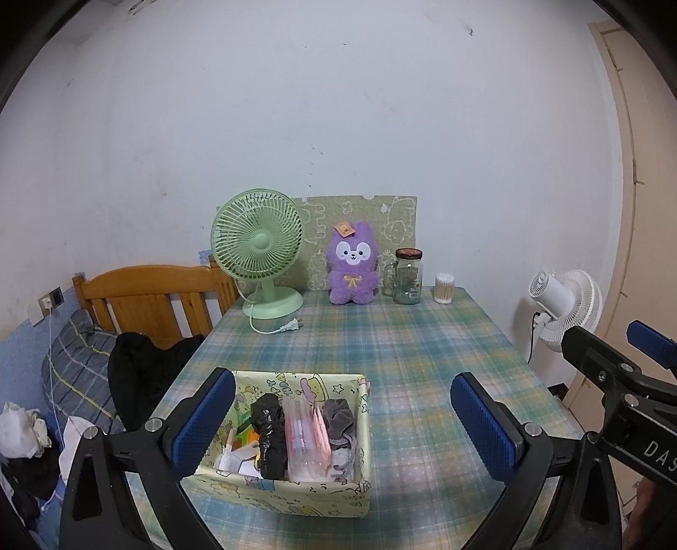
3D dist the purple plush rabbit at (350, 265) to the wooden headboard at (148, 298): 30.7 inches.
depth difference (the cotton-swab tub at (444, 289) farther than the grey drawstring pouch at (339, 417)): 16.0 inches.
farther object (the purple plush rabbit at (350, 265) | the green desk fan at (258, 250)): The purple plush rabbit.
